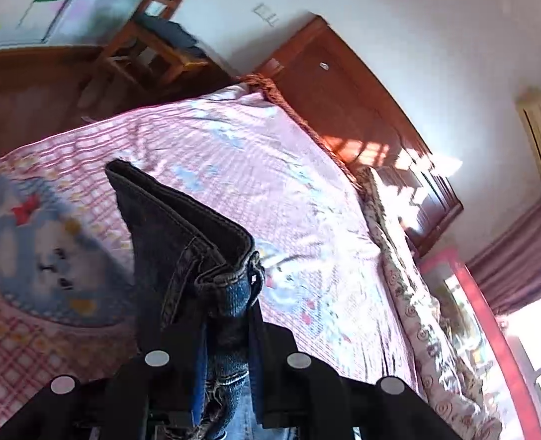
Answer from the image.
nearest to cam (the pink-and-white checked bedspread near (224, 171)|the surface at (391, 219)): The pink-and-white checked bedspread near (224, 171).
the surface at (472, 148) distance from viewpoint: 189.2 cm.
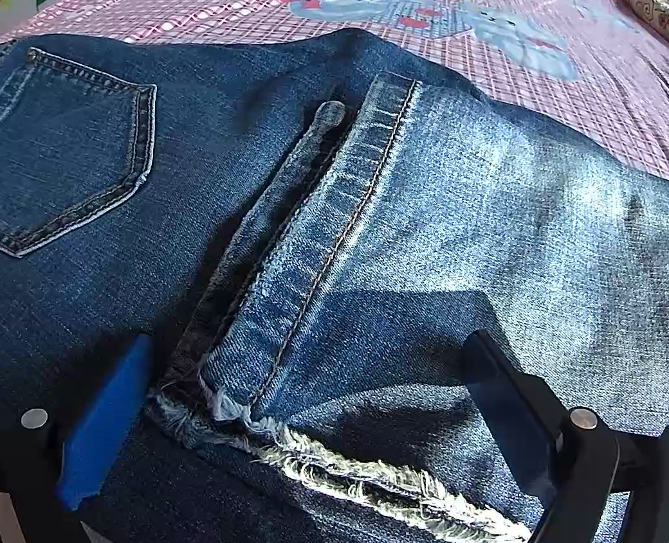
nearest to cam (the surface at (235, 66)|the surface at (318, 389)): The surface at (318, 389).
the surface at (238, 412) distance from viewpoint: 8.7 cm.
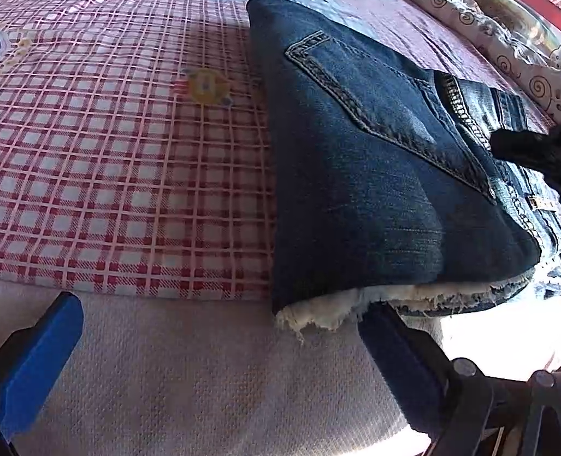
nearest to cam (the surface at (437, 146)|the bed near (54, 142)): The bed near (54, 142).
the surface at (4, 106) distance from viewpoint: 12.4 cm.
